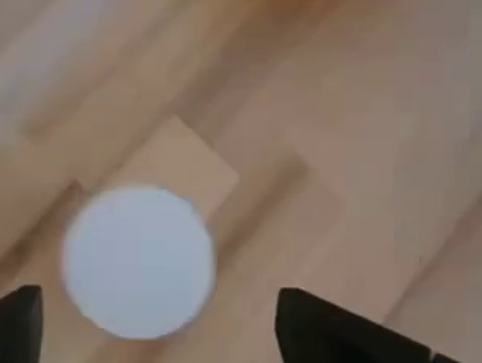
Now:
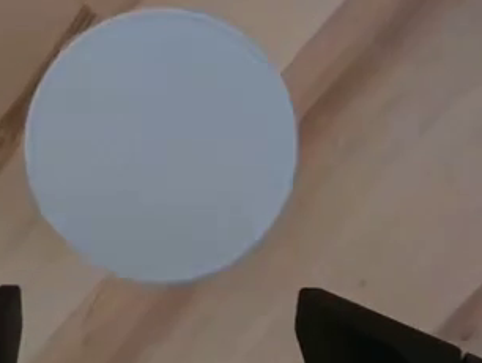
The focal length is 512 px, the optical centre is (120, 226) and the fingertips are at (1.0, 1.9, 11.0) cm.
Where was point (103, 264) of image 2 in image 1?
[105, 326]
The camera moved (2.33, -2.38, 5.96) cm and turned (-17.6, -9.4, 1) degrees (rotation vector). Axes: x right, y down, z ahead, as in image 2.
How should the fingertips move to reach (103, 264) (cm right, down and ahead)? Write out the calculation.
Match in image 1: (105, 326)
Lens distortion: small
With the camera's turn undone = (105, 326) rotated by (17.6, 9.4, -1) degrees = (190, 167)
Disparity in y = 167 − 264 = -97 px
Pixels from centre = 167 − 226 = -59 px
Depth = (focal length × move down − pixels from centre × move ahead) ÷ disparity = (512 × (-2.38) − (-59) × 5.96) ÷ (-97) = (-1218.56 − (-351.64)) ÷ (-97) = -866.92 ÷ (-97) = 8.9 cm
Right of the camera = (x − centre x) × depth ÷ focal length = (103 − 120) × 8.9 ÷ 512 = -0.3 cm
Down from the camera = (y − centre y) × depth ÷ focal length = (264 − 226) × 8.9 ÷ 512 = 0.7 cm
Offset = (right, down, depth) − fingertips = (-0.3, 0.7, 8.9) − (1.0, 1.9, 11.0) = (-1.3, -1.2, -2.1) cm
Is that point where the fingertips would close? no
